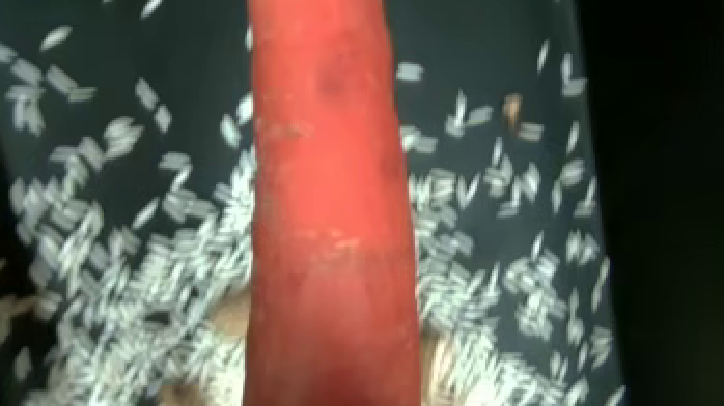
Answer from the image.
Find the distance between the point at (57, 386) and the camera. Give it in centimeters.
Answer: 15.8 centimeters
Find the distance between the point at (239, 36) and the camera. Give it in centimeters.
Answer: 16.5 centimeters
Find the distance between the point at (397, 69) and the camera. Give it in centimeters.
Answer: 17.6 centimeters
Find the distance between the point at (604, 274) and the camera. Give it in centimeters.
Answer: 19.9 centimeters
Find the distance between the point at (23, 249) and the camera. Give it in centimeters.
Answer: 15.4 centimeters
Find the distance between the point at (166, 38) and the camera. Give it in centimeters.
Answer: 16.0 centimeters
